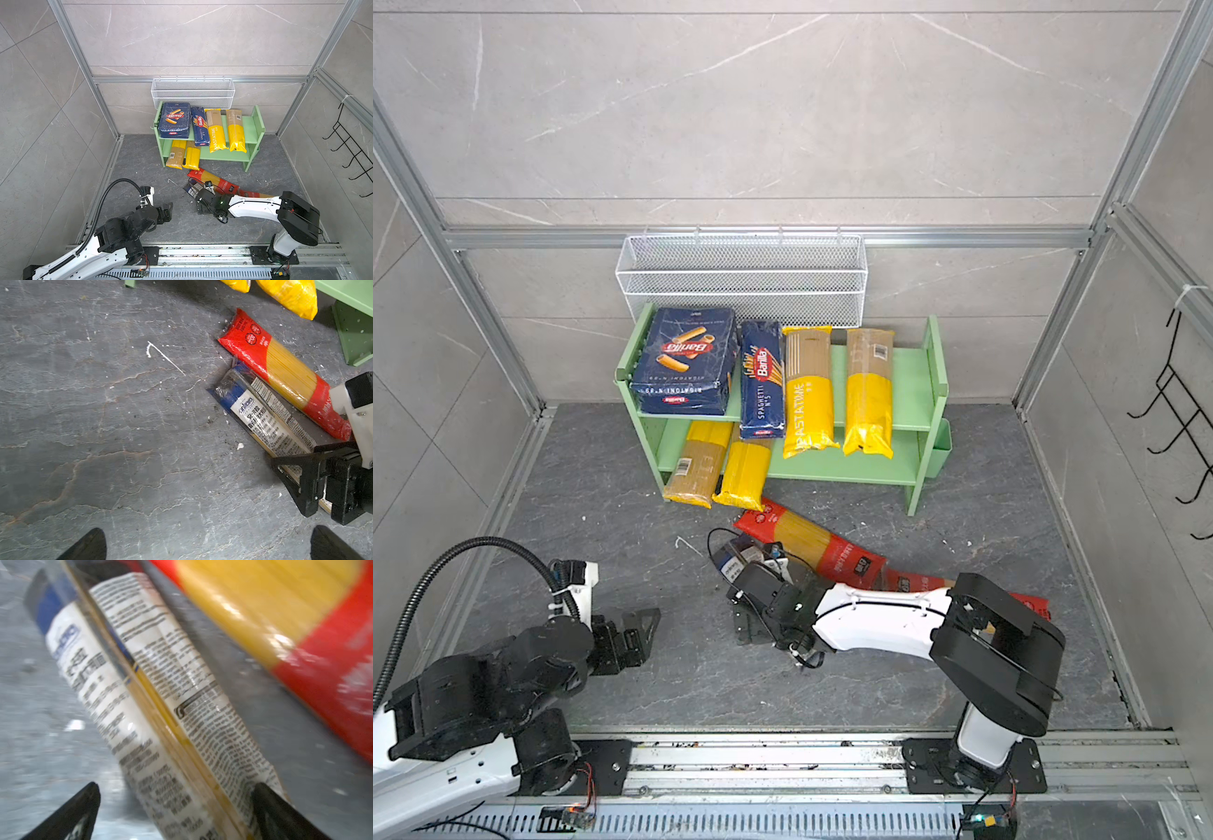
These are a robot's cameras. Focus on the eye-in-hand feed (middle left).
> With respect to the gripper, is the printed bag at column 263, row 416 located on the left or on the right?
Right
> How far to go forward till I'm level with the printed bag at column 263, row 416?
8.6 inches
